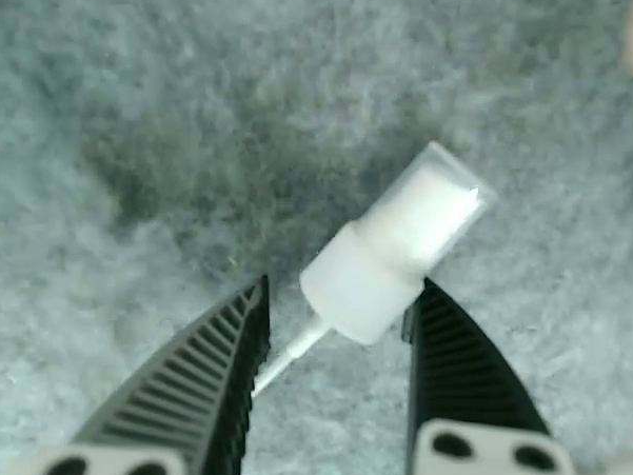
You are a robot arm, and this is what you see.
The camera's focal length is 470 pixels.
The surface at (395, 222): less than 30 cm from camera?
Yes

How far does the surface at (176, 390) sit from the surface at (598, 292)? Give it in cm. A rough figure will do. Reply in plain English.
The distance is about 12 cm.

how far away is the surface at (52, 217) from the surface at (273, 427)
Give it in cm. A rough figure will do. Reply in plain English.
It's about 9 cm.

